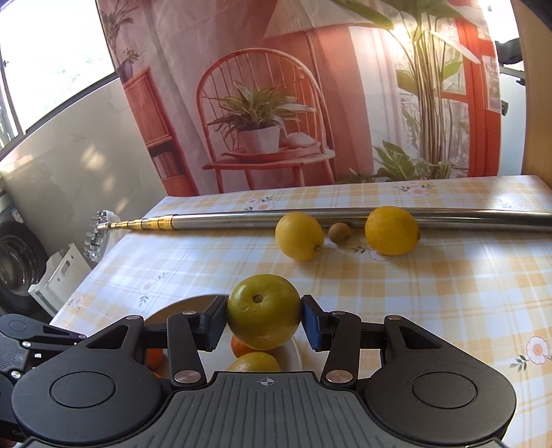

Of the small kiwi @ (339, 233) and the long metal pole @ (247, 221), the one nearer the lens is the small kiwi.
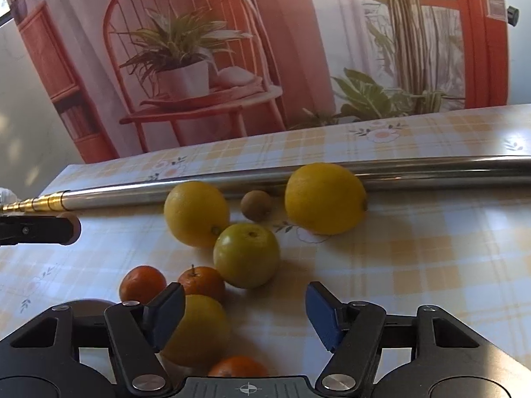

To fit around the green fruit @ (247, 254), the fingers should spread 1.9in.
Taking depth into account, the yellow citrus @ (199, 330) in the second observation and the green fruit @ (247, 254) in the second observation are 2.4in apart.
